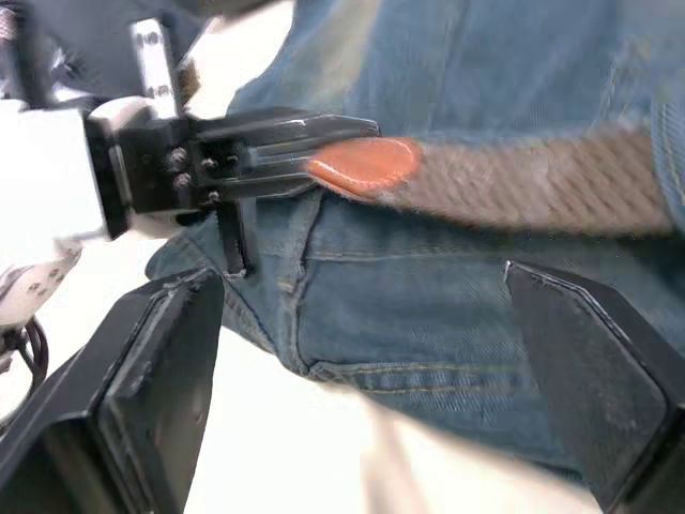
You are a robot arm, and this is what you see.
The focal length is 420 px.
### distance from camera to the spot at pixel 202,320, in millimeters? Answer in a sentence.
The camera sees the spot at pixel 202,320 at a depth of 82 millimeters.

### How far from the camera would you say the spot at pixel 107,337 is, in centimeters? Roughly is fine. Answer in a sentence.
The camera sees the spot at pixel 107,337 at a depth of 6 centimeters.

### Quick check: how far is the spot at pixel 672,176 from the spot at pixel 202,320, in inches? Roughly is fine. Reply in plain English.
Straight-line distance, the spot at pixel 672,176 to the spot at pixel 202,320: 5 inches.

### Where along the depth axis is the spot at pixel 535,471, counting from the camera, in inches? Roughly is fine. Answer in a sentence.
The spot at pixel 535,471 lies at roughly 5 inches from the camera.

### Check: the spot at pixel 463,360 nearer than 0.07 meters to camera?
No

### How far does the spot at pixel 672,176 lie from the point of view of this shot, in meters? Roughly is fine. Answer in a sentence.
The distance between the lens and the spot at pixel 672,176 is 0.11 meters.

